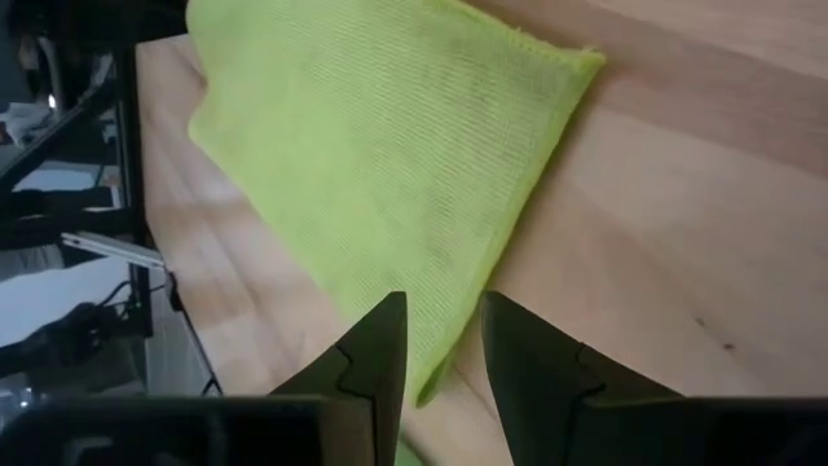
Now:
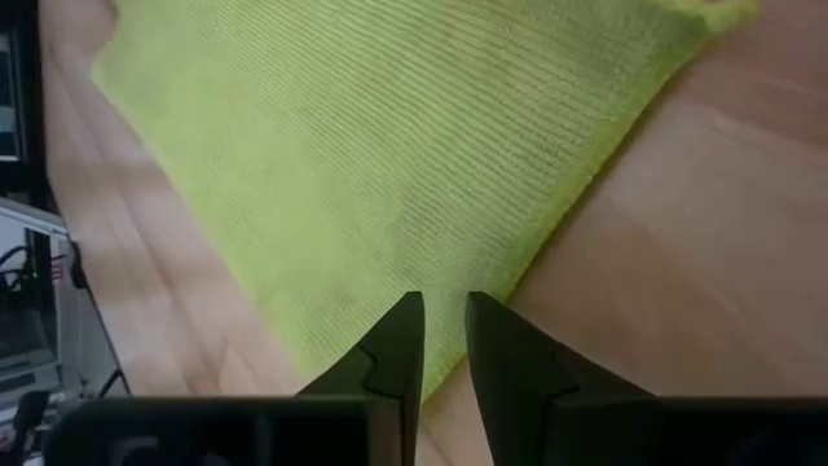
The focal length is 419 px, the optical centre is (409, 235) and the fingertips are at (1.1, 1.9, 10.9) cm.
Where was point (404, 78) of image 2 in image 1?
[421, 111]
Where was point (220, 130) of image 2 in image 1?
[291, 163]
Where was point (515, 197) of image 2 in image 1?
[499, 185]
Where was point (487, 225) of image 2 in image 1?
[483, 207]
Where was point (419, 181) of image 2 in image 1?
[437, 183]
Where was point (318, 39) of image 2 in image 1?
[359, 89]
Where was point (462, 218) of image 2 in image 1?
[466, 205]
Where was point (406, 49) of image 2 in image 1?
[420, 92]
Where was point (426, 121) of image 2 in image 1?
[437, 139]
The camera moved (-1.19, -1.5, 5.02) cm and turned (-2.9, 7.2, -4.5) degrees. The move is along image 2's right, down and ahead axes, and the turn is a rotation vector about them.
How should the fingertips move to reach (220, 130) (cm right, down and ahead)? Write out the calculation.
Match in image 1: (291, 163)
Lens distortion: small, but the parallax is too slight for a reliable depth
Depth by eye ≈ 21.3 cm
Right of the camera = (x - centre x) × depth / focal length = (220 - 409) × 21.3 / 419 = -9.6 cm
Down from the camera = (y - centre y) × depth / focal length = (130 - 235) × 21.3 / 419 = -5.3 cm
From the fingertips = (right, down, depth) - fingertips = (-9.6, -5.3, 21.3) - (1.1, 1.9, 10.9) = (-10.7, -7.2, 10.4) cm
Between the fingers? no
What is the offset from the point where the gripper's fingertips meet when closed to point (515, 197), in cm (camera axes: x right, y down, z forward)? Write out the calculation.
Match in image 1: (499, 185)
Lens distortion: small
Corrected for the turn = (499, 185) rotated by (2.9, -7.2, 4.5) degrees = (450, 170)
Parallax in x = 450 - 515 = -65 px
Pixels from centre = 450 - 409 = 41 px
Depth = (focal length × move right - pixels from centre × move ahead) / parallax = (419 × (-1.19) - 41 × 5.02) / (-65) = (-498.61 - 205.82) / (-65) = -704.43 / (-65) = 10.8 cm
Right of the camera = (x - centre x) × depth / focal length = (515 - 409) × 10.8 / 419 = 2.7 cm
Down from the camera = (y - centre y) × depth / focal length = (197 - 235) × 10.8 / 419 = -1.0 cm
From the fingertips = (right, down, depth) - fingertips = (2.7, -1.0, 10.8) - (1.1, 1.9, 10.9) = (1.6, -2.9, -0.1) cm
Between the fingers? no
